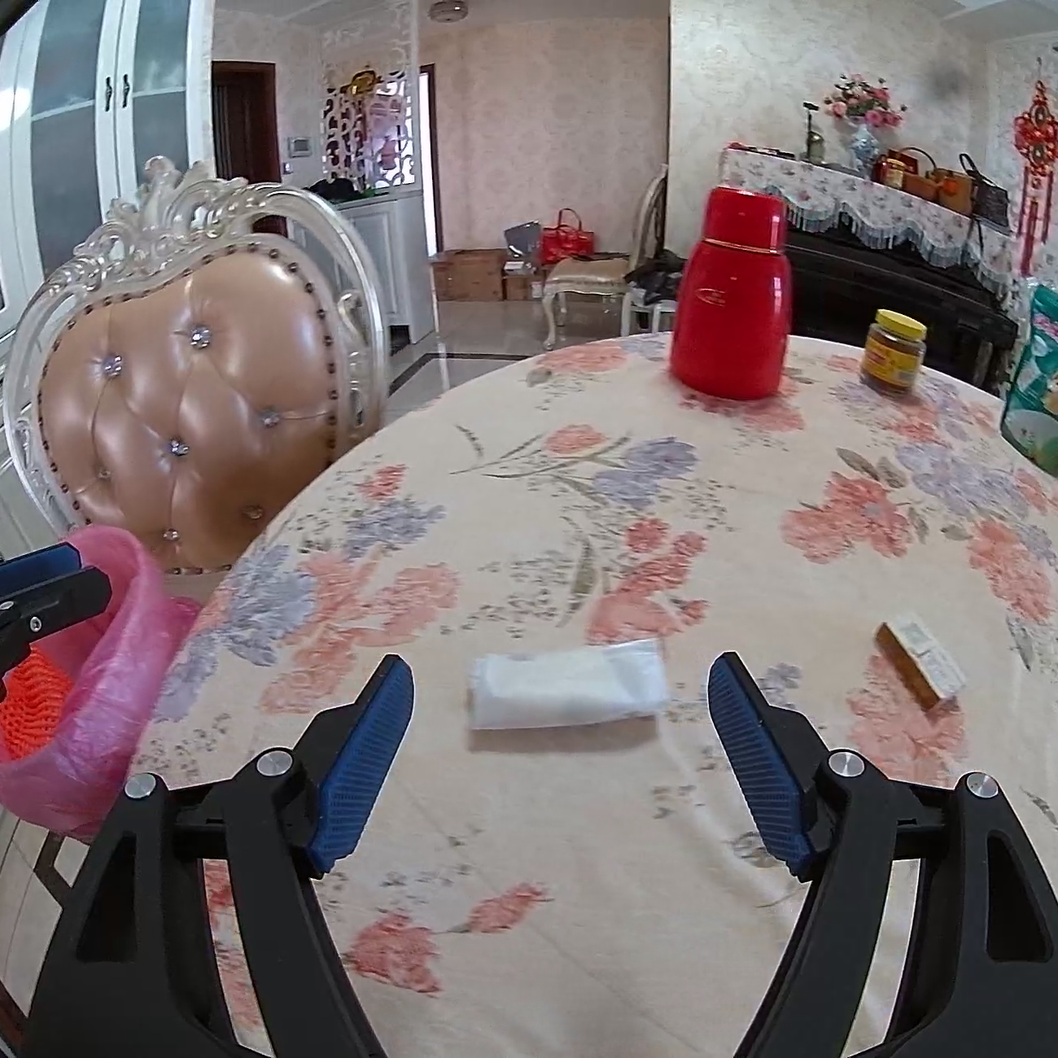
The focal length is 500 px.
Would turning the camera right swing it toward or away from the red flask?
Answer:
toward
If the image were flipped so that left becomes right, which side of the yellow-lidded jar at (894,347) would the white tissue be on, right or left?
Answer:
right
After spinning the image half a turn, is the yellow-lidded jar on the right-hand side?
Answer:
no
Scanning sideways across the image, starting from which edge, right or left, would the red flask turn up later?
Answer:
left
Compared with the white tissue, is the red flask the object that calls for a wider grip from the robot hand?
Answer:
yes
